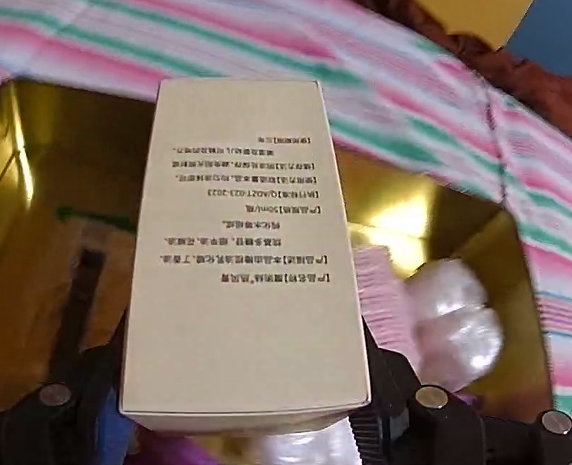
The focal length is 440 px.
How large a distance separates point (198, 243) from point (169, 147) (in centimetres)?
3.1

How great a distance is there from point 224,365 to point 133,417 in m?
0.022

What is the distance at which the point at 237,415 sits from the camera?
7.9 centimetres

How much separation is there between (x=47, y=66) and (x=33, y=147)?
7.4 centimetres

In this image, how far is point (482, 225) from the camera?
0.236 m

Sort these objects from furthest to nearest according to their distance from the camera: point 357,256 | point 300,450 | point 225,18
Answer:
point 225,18 → point 357,256 → point 300,450

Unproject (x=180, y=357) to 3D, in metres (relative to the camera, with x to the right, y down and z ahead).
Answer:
(-0.020, 0.025, 0.083)

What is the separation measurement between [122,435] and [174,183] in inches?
2.37

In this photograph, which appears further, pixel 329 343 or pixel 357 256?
pixel 357 256

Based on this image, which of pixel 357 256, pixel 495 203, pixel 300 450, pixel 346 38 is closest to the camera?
pixel 300 450

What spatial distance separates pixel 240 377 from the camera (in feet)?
0.270

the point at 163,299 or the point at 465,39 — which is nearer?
the point at 163,299

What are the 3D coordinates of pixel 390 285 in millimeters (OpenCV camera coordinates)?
(48, 25, 196)

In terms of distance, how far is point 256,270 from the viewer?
3.70 inches

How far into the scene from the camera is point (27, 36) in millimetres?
236

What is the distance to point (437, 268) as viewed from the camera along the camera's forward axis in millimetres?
210

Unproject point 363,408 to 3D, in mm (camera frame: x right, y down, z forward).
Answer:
(17, 36, 85)

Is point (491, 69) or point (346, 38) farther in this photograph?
point (491, 69)

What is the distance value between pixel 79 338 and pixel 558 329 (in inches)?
12.07

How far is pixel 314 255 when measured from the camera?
0.097 m

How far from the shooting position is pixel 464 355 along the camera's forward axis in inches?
7.45

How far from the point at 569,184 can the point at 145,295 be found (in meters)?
0.442

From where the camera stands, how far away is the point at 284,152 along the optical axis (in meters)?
0.112
